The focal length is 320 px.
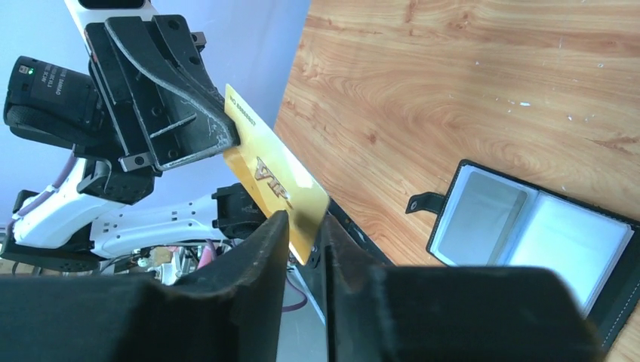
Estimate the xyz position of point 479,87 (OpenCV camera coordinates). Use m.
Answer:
(0.160, -0.090, 0.316)

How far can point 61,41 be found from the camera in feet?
1.858

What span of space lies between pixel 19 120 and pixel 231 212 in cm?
28.6

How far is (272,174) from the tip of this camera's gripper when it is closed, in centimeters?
2.5

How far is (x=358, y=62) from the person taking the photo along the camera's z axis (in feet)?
1.628

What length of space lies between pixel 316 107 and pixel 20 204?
0.459 metres

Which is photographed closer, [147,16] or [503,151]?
[147,16]

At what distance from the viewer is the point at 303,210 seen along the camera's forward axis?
14.2cm

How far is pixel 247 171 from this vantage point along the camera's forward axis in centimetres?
17.1

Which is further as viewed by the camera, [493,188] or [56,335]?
[493,188]

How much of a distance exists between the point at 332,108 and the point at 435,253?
30.5 cm

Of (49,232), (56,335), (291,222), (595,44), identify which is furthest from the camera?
(49,232)

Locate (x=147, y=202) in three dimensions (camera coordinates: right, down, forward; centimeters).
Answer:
(-40.2, 5.5, 76.5)

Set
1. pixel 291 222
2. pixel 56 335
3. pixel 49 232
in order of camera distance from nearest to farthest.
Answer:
pixel 56 335 → pixel 291 222 → pixel 49 232

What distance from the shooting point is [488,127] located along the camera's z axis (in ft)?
0.993

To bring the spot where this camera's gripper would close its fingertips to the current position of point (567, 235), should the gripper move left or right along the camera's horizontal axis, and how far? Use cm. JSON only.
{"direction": "right", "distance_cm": 18.5}

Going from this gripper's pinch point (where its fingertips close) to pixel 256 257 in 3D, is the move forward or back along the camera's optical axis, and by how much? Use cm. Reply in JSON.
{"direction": "back", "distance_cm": 5.8}

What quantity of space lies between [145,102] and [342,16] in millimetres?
438

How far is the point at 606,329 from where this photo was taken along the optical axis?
208 mm

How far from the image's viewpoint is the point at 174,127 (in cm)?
19.9

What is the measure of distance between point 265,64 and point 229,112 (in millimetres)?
607

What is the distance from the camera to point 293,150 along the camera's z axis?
649 millimetres

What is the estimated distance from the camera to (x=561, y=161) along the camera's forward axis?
24.8 cm

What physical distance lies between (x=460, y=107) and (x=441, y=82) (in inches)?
1.65

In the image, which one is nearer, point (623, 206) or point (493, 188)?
point (623, 206)

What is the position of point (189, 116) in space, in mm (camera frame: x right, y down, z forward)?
(-75, -37, 192)

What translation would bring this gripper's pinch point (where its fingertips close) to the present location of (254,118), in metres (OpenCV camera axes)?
(-0.023, -0.047, 0.004)
